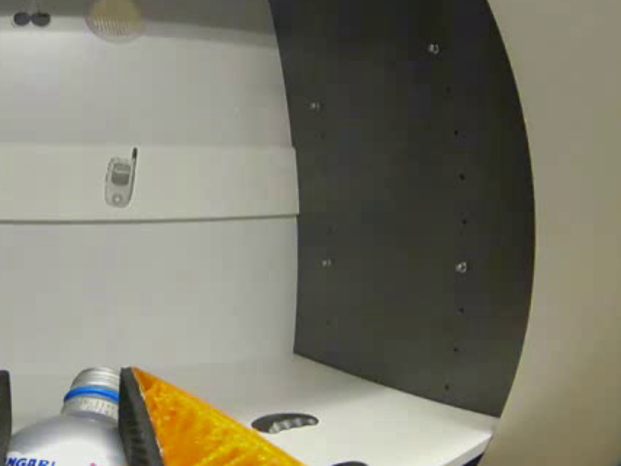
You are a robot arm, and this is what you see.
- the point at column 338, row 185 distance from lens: 0.42 meters
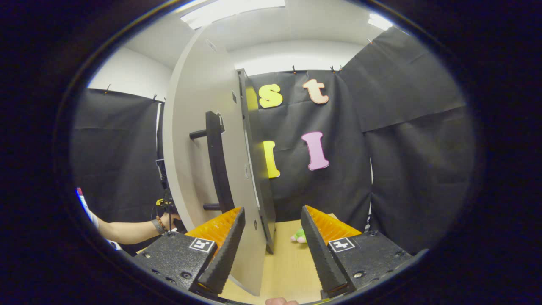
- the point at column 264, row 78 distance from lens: 1.05 meters
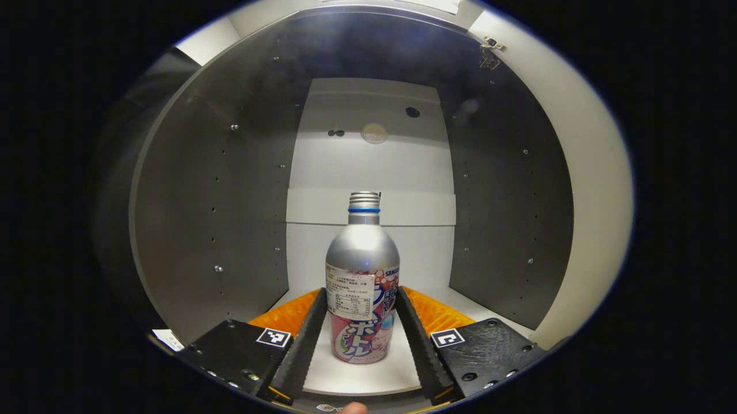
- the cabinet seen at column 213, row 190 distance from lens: 0.13 meters
